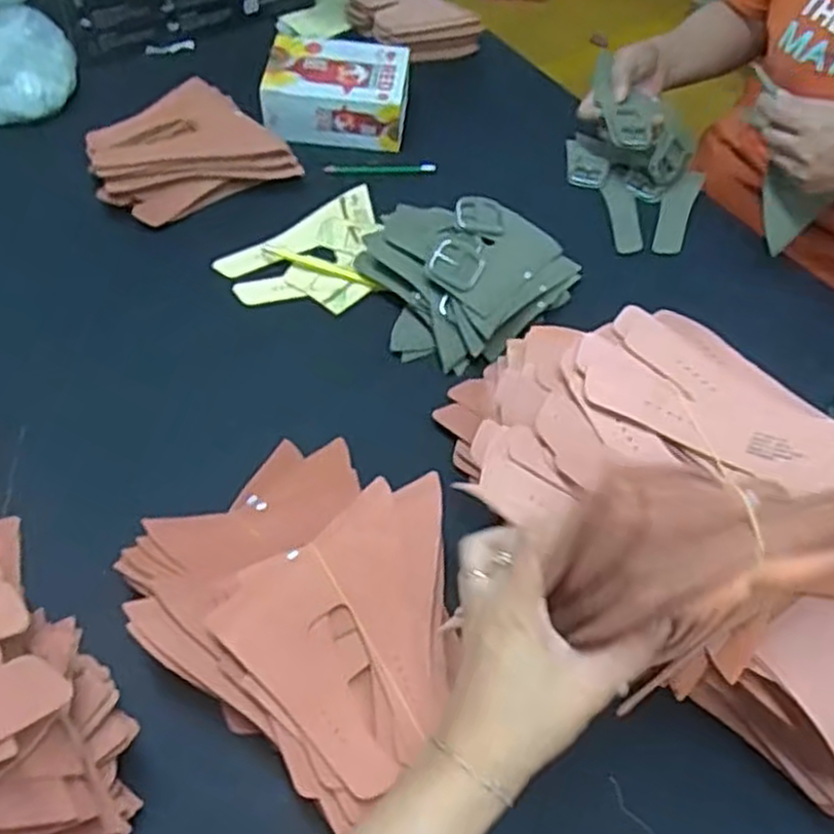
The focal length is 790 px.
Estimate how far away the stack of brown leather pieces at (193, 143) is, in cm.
86.2
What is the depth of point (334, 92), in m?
0.892
